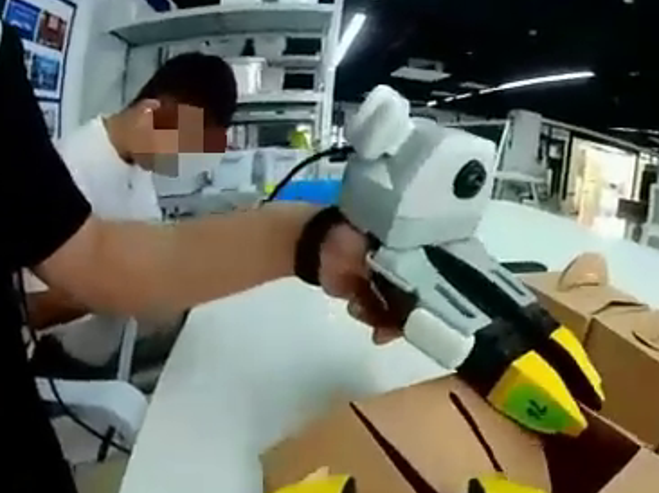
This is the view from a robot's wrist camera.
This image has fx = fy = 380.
Checking the white bench at (x=227, y=409) against point (x=179, y=357), the farther from the camera turns out to be point (x=179, y=357).
The 3D distance between the white bench at (x=227, y=409) and point (x=424, y=333) comes to 18.0 centimetres.
Depth comparison of point (x=494, y=270) and point (x=494, y=17): the farther is point (x=494, y=17).
Point (x=494, y=270) and point (x=559, y=56) sit about 479.3 centimetres from each other.
In camera coordinates, point (x=559, y=56) has a depth of 354.4 centimetres.
